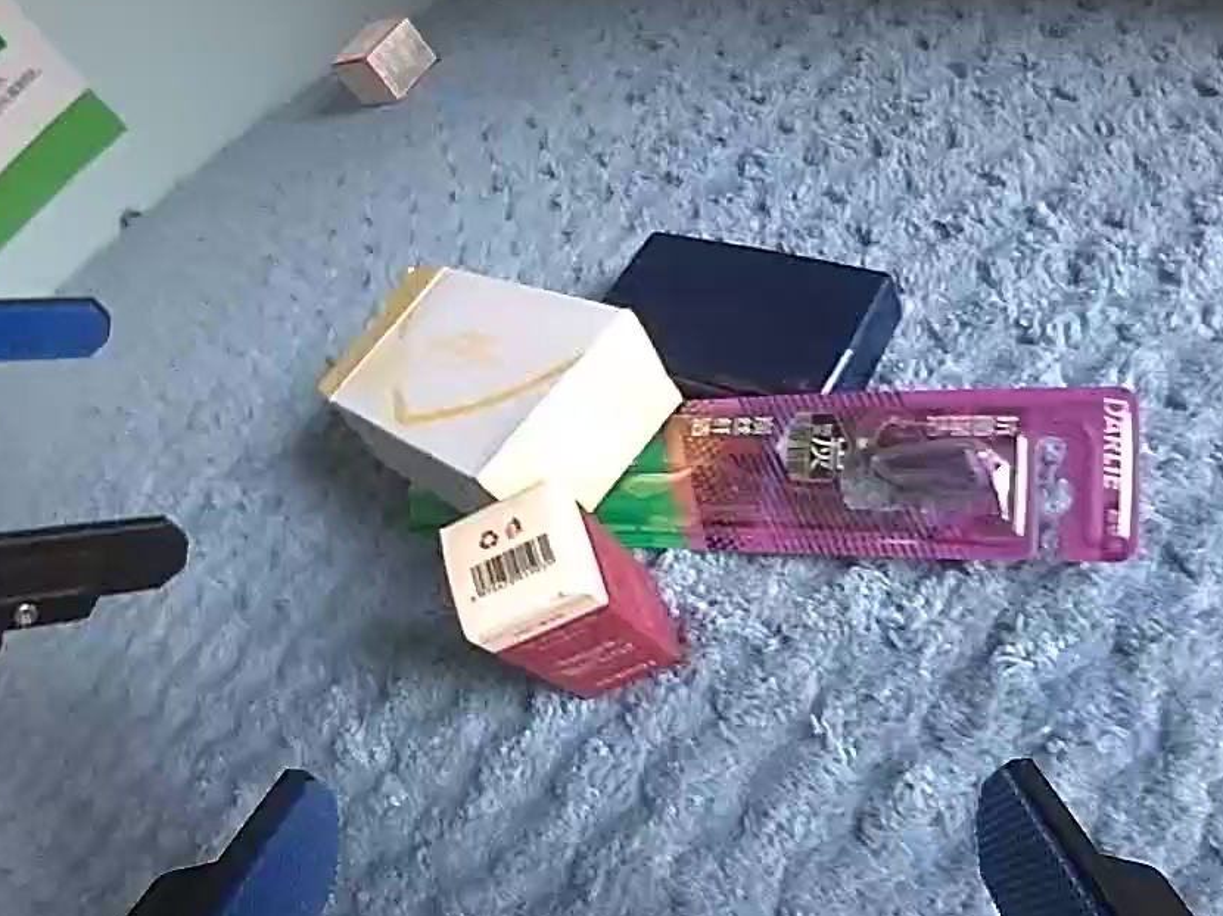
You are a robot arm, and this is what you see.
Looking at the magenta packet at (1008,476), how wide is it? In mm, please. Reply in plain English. About 45 mm, judging by the image.
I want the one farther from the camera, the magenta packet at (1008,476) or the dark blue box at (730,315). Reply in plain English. the dark blue box
